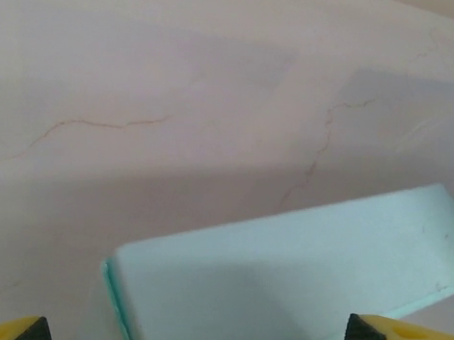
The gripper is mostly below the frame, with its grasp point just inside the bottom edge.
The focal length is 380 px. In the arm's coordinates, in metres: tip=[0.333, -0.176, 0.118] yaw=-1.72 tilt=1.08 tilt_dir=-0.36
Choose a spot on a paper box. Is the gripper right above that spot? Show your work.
Paper box: at (269, 286)
Spot straight below the gripper: (194, 337)
Error right in the picture ~ 0.023 m
Error up in the picture ~ 0.017 m
Picture right, in the arm's axes = (cos(yaw), sin(yaw)) = (cos(-1.72), sin(-1.72)) = (-0.149, -0.989)
Picture up, in the arm's axes = (-sin(yaw), cos(yaw)) = (0.989, -0.149)
Move = error right * picture right + error up * picture up = 0.023 * (-0.149, -0.989) + 0.017 * (0.989, -0.149) = (0.013, -0.025) m
Target = tip + move = (0.333, -0.176) + (0.013, -0.025) = (0.346, -0.201) m
Distance to move = sqrt(0.013**2 + (-0.025)**2) = 0.028 m
Lined up (within 0.02 m)? 0.028 >= 0.02, so no
